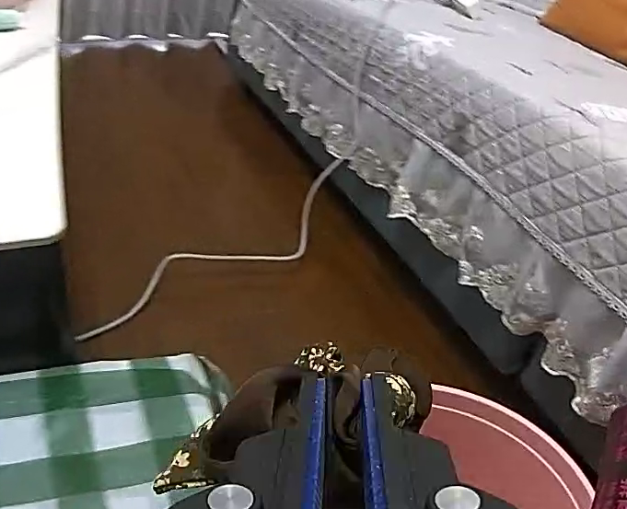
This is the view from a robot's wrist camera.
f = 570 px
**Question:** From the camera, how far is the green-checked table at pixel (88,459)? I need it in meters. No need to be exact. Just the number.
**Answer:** 0.28

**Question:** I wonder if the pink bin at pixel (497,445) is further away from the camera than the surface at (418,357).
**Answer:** no

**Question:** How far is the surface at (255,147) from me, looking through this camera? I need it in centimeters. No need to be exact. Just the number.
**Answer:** 134

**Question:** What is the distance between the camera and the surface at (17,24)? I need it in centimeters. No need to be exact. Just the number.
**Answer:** 59

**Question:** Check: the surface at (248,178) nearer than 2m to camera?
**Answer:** yes

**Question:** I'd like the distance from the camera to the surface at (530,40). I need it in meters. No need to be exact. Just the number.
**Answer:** 0.97

